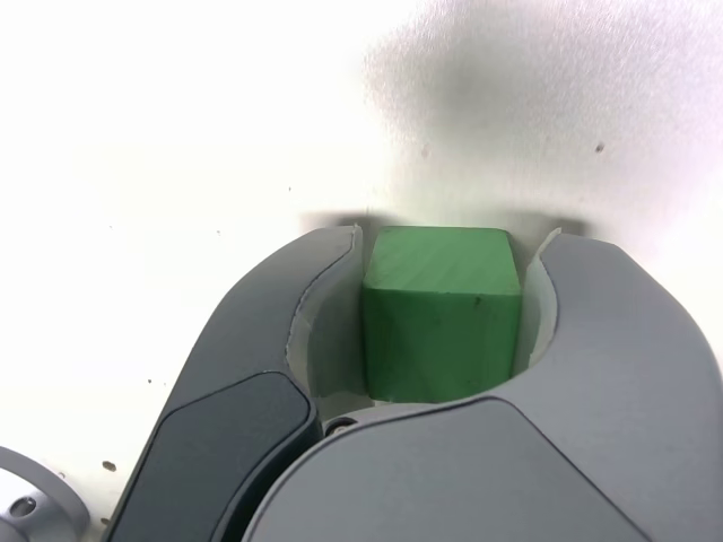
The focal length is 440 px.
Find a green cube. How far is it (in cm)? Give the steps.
Location: (441, 290)
Edge pixels: (363, 314), (519, 314)
Size in the image = 519 − 363 = 156 px
True size ≈ 3.9 cm
Depth = focal length × true size / size in the image = 440 × 3.9 / 156 = 11.0 cm
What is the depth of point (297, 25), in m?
0.121
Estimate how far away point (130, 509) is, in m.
0.058
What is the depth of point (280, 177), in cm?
14.5
